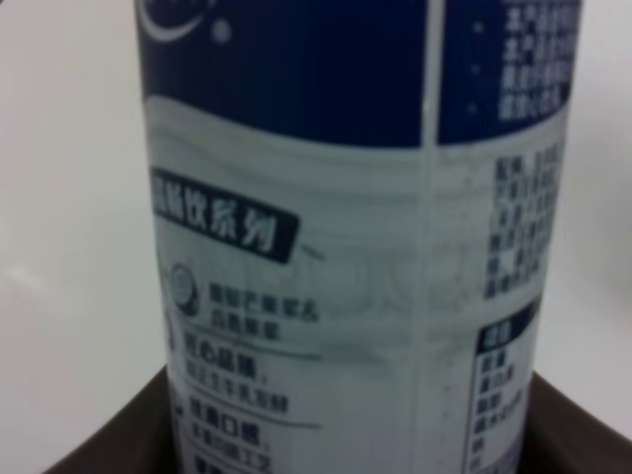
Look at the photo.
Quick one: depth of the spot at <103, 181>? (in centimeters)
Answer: 42.6 centimeters from the camera.
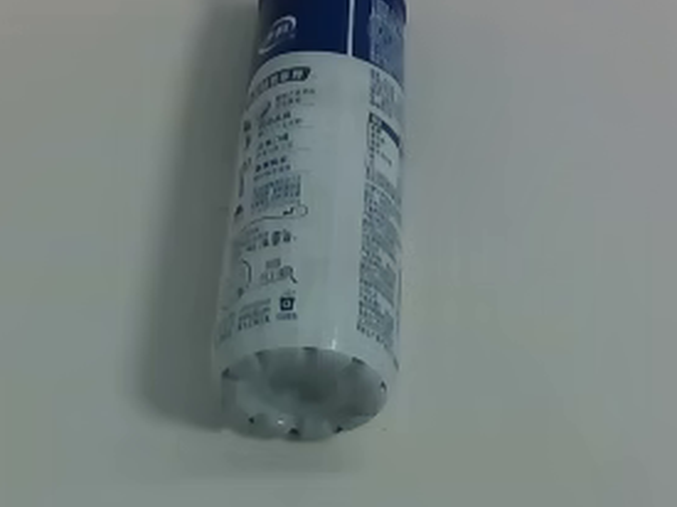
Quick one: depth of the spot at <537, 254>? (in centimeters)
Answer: 45.3 centimeters from the camera.
